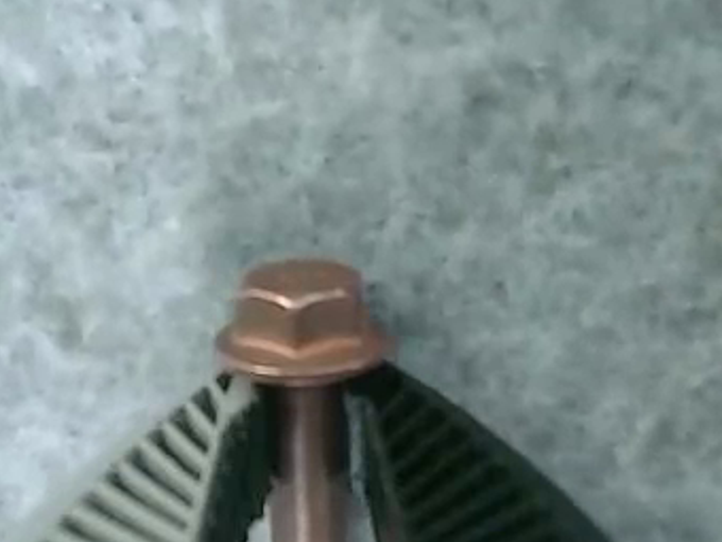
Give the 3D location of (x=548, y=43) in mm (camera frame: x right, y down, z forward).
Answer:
(25, -30, 127)

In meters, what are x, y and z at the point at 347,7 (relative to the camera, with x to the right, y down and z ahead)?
(-0.002, -0.035, 0.127)

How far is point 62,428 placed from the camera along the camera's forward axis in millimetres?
131

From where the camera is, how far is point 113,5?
128 millimetres

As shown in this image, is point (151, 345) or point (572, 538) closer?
point (572, 538)

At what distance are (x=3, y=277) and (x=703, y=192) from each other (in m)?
0.095

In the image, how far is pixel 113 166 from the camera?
129 mm

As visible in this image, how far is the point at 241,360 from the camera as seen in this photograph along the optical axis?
110mm

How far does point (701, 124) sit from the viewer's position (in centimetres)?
12.8

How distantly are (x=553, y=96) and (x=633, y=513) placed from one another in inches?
2.28

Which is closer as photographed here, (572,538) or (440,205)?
(572,538)

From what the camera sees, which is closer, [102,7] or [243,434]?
[243,434]

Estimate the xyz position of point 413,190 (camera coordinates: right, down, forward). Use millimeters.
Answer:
(7, -11, 129)

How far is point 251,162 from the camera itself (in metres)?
0.129

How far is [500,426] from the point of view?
13.1 cm

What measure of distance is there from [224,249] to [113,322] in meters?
0.018

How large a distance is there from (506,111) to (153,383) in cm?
6.0

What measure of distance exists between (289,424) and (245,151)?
0.037 meters

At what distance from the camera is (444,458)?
103 mm

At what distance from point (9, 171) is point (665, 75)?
0.291ft

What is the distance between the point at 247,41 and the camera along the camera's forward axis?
0.419 feet
